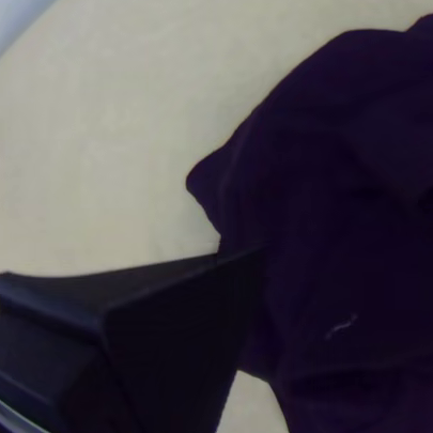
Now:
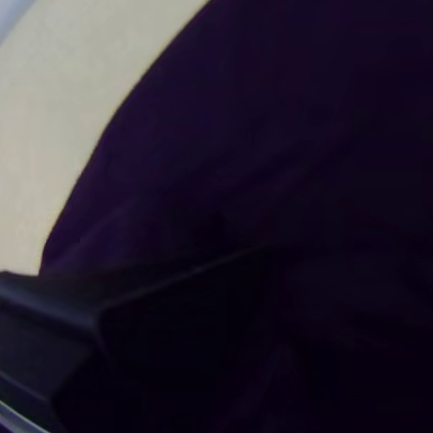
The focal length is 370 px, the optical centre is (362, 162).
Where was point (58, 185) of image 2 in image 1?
[141, 153]
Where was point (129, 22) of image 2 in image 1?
[228, 11]
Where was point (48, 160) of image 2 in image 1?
[129, 128]
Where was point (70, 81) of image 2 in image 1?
[156, 54]
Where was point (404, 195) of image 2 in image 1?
out of view
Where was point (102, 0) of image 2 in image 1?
out of view
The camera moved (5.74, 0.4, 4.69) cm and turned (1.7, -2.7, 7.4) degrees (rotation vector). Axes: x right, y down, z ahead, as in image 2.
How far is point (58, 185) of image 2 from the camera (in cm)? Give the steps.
Same point in image 1: (141, 153)
Lens distortion: too large to triangulate
Depth ≈ 17.7 cm
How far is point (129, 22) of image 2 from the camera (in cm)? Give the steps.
Same point in image 1: (228, 11)
Lens distortion: too large to triangulate
Depth ≈ 19.9 cm
